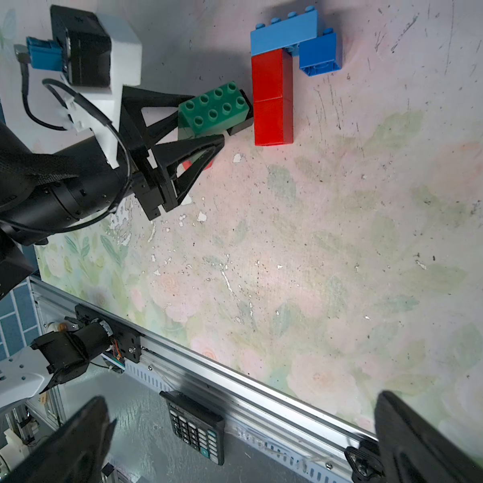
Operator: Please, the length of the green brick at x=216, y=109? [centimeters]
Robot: Around 7.2 centimeters long.
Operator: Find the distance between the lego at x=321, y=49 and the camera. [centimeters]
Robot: Roughly 23.8 centimeters from the viewpoint.
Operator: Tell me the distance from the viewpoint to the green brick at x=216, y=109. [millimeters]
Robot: The camera is 270 millimeters from the green brick at x=216, y=109.
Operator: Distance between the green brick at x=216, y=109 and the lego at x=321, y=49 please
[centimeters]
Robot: 10.5 centimeters or so.
